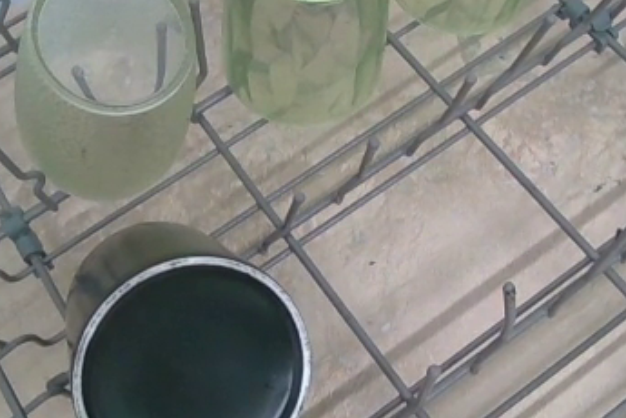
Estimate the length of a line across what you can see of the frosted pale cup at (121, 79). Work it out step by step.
True size: about 6.6 cm
Edge pixels: (15, 79), (196, 79)
Size in the image = 196 - 15 = 181 px
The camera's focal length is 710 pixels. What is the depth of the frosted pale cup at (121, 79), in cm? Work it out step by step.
Depth = focal length * true size / size in the image = 710 * 6.6 / 181 = 25.9 cm
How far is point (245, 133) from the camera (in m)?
0.37
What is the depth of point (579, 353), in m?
0.34
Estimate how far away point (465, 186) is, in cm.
38.2
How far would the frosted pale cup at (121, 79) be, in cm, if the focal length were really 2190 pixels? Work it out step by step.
Depth = focal length * true size / size in the image = 2190 * 6.6 / 181 = 79.9 cm
